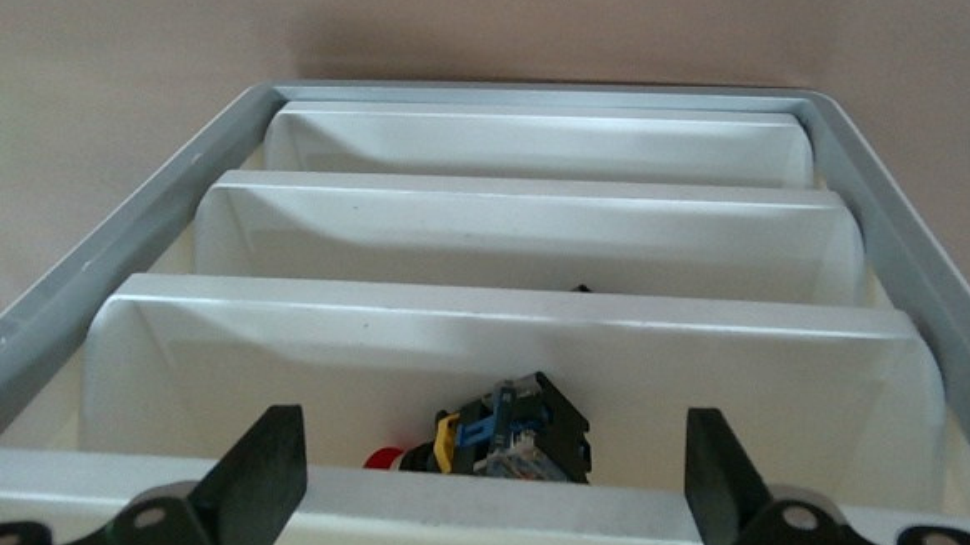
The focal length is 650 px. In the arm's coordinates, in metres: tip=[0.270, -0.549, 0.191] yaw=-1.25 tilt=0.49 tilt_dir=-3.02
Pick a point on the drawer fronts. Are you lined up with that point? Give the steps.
Drawer fronts: at (552, 219)
Where the gripper would land: (498, 444)
Offset right in the image: about 0.004 m
Offset up in the image: about -0.008 m (measured in the arm's xy plane; from this camera angle, the point appears above the landing spot)
Image right, in the arm's axes = (cos(yaw), sin(yaw)) = (cos(-1.25), sin(-1.25)) = (0.315, -0.949)
Image up, in the arm's axes = (-sin(yaw), cos(yaw)) = (0.949, 0.315)
Move = offset right * image right + offset up * image up = 0.004 * (0.315, -0.949) + (-0.008) * (0.949, 0.315) = (-0.006, -0.006) m
Goal = tip + move = (0.270, -0.549) + (-0.006, -0.006) = (0.264, -0.555) m
Length of the move = sqrt((-0.006)^2 + (-0.006)^2) = 0.008 m
Lined up (within 0.02 m)? 0.008 < 0.02, so yes
